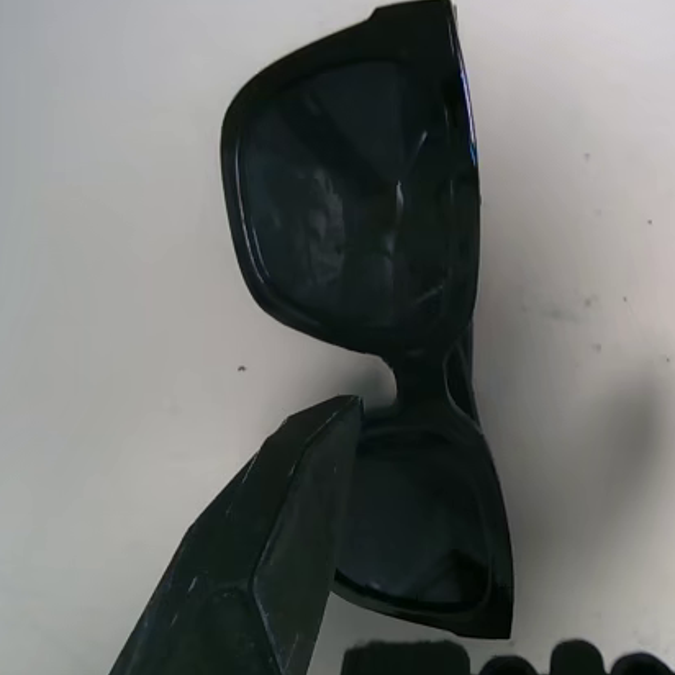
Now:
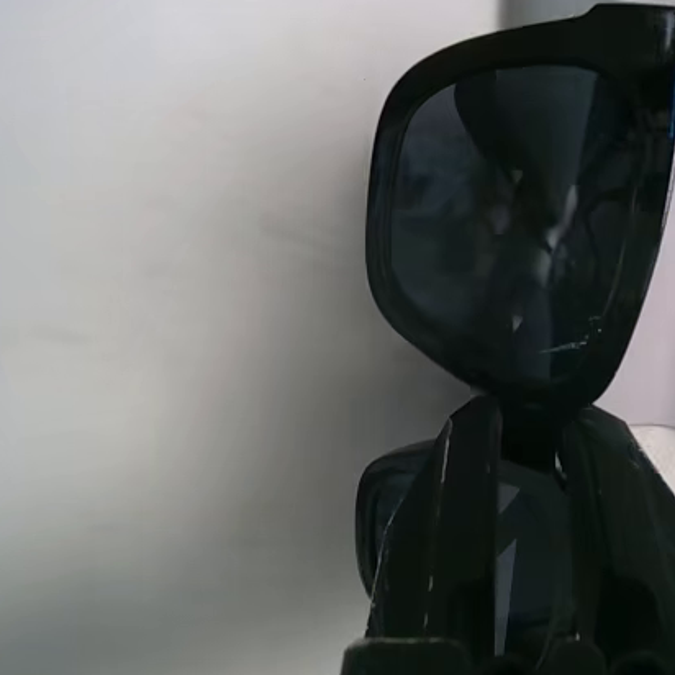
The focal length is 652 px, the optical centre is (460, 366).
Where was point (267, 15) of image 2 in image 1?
[562, 94]
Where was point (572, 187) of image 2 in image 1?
moved
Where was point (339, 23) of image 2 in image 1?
[633, 89]
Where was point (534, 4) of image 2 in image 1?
out of view
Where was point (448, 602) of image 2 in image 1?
on the gripper
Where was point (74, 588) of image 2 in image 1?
out of view
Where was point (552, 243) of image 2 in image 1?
moved
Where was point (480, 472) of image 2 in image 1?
on the gripper
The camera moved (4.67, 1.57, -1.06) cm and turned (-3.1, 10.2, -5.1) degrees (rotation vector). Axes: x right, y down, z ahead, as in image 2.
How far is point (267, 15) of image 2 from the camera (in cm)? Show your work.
Match in image 1: (562, 94)
Lens distortion: small
Without the rotation = (562, 94) rotated by (3.1, -10.2, 5.1) degrees = (472, 61)
Parallax in x = 472 - 267 = 205 px
Pixels from centre = 472 - 460 = 12 px
Depth = (focal length × move right - pixels from centre × move ahead) / parallax = (652 × 4.67 - 12 × (-1.06)) / 205 = (3044.84 - (-12.72)) / 205 = 3057.56 / 205 = 14.9 cm
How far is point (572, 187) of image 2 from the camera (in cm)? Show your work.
Match in image 1: it moved, so can't triangulate
Depth by eye ≈ 11.0 cm
